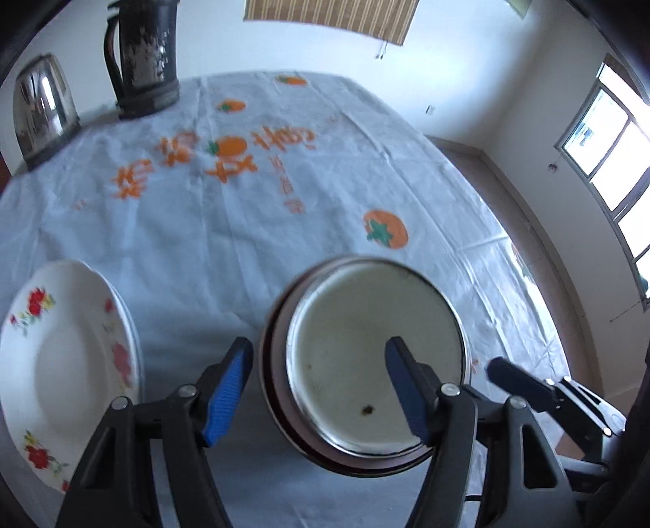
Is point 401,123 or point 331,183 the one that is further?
point 401,123

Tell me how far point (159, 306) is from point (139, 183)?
0.166m

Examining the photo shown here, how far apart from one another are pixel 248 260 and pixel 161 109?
0.386m

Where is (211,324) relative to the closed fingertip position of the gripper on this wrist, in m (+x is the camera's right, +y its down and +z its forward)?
(-0.079, 0.000, 0.040)

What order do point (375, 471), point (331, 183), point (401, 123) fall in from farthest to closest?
point (401, 123) > point (331, 183) > point (375, 471)

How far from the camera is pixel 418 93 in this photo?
1658mm

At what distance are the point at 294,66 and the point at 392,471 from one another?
6.392ft

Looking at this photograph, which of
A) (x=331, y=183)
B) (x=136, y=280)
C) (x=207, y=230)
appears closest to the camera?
(x=136, y=280)

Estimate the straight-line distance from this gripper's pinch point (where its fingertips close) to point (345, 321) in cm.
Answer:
1.9

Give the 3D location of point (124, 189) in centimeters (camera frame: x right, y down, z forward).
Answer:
(-22.6, -10.3, 21.3)

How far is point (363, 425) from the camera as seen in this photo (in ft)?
0.369

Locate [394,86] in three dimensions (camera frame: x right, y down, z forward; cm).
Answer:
(64.7, -161.6, 156.3)

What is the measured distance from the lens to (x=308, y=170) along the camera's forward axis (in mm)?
278

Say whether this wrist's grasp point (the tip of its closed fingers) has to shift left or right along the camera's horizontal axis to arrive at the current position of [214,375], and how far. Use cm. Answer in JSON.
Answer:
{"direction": "left", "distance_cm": 3.9}

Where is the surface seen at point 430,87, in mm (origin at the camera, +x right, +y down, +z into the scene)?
(1036, -1742, 1607)

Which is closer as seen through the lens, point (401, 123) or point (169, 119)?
point (169, 119)

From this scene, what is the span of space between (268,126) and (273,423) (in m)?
0.371

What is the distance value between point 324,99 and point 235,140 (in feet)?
0.858

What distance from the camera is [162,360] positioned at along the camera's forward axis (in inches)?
5.85

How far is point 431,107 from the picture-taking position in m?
1.821

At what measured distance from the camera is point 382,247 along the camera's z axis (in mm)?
242

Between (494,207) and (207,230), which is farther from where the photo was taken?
(494,207)

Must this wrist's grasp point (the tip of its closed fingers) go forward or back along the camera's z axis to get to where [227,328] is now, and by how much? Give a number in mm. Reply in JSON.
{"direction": "forward", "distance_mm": 42}

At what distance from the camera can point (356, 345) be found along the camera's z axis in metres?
0.134

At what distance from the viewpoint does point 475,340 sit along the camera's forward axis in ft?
0.695

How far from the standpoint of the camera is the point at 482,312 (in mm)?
231

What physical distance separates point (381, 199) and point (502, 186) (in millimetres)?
3306
